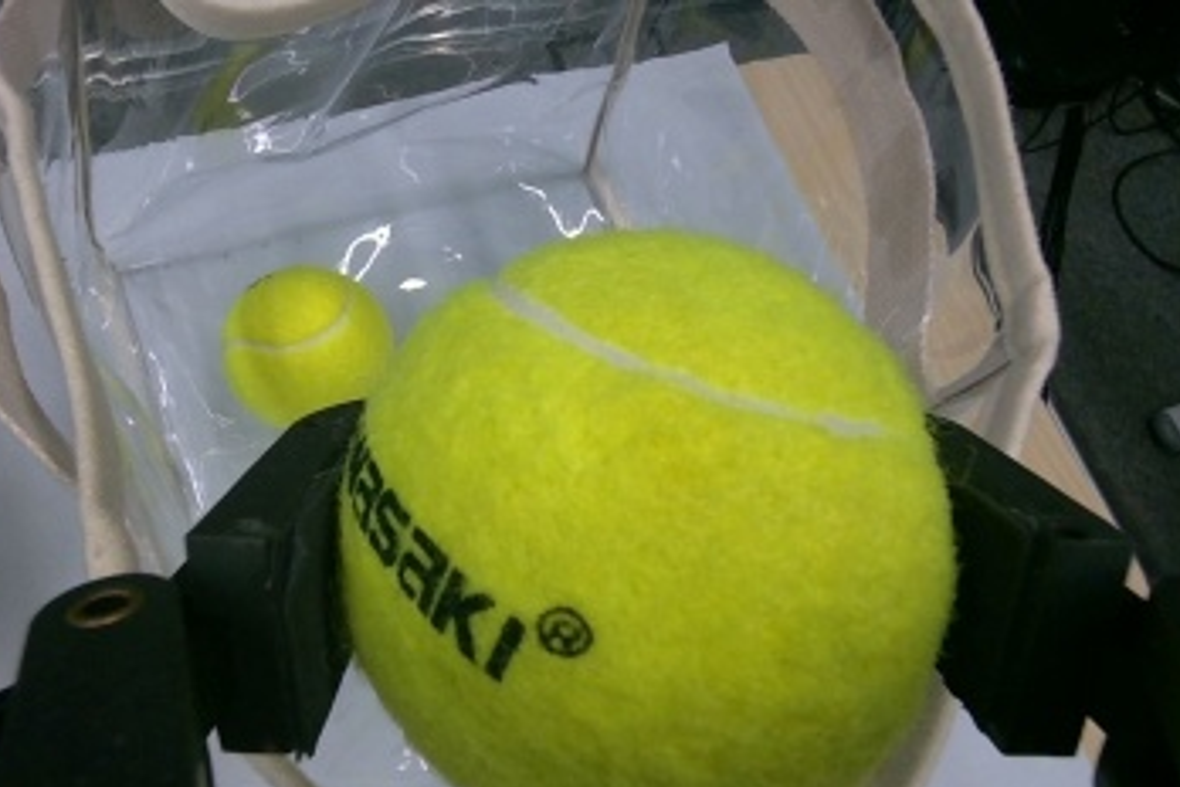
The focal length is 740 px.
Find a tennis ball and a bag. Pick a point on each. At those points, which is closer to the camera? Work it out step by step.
Tennis ball: at (645, 537), depth ~ 6.0 cm
Bag: at (388, 140), depth ~ 37.2 cm
Compare the depths: 6.0 < 37.2
Closer: tennis ball
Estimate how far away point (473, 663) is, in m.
0.064
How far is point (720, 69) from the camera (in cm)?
43.0
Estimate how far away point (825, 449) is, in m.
0.063
